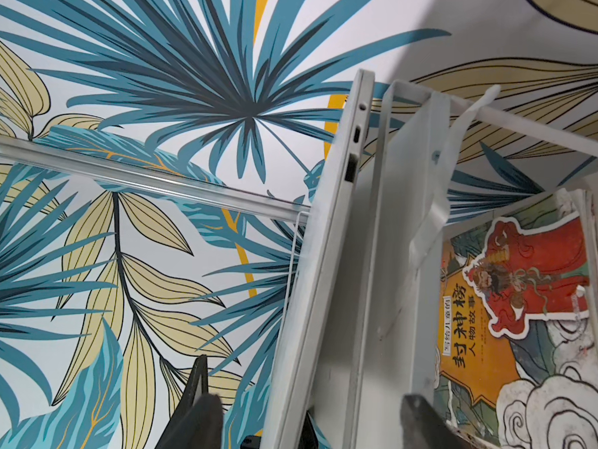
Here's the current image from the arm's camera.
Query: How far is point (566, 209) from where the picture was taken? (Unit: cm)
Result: approximately 23.3 cm
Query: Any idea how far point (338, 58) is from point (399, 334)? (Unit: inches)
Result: approximately 8.8 in
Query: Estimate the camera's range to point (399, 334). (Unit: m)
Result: approximately 0.172 m
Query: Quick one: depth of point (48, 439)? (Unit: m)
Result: approximately 0.578 m
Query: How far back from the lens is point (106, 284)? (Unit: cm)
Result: approximately 63.9 cm
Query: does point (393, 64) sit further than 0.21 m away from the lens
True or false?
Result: true
